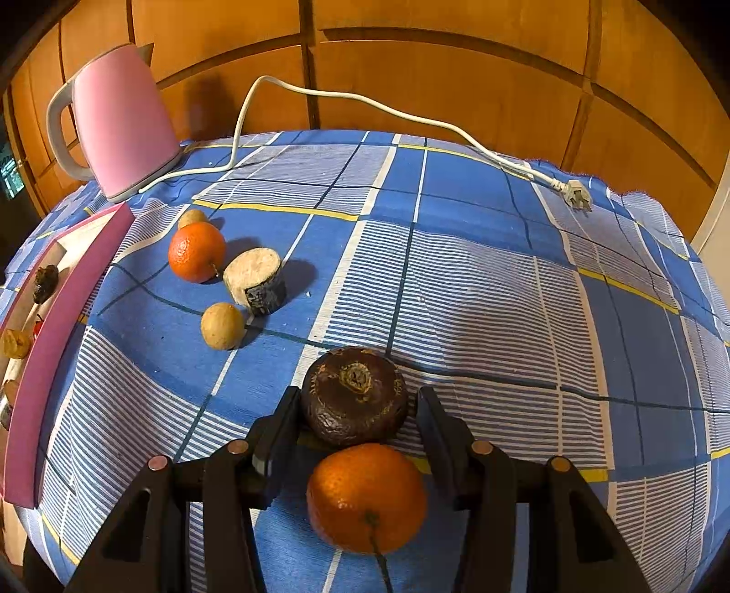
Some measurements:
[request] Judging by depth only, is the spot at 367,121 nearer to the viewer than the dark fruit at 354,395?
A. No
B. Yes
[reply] A
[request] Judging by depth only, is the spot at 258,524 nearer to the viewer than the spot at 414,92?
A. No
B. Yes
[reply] B
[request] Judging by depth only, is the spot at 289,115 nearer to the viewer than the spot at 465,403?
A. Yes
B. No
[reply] B
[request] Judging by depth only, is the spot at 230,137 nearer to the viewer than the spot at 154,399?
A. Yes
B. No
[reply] B
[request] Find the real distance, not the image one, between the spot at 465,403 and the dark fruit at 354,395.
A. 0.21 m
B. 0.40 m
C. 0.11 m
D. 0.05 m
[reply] D
